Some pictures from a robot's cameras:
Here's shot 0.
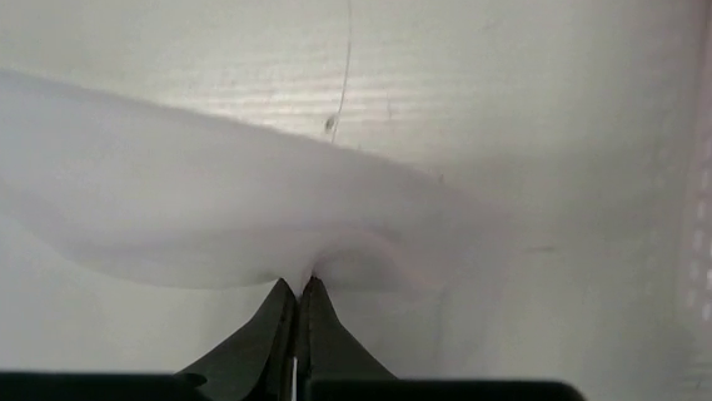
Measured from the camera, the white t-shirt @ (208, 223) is 19.8 centimeters away.
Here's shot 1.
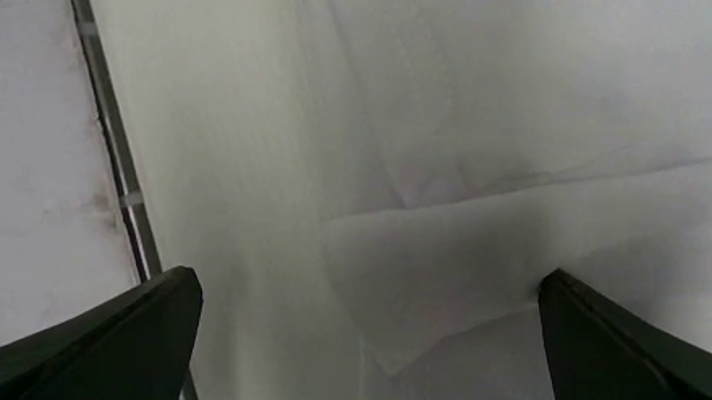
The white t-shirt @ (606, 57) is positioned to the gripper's right.
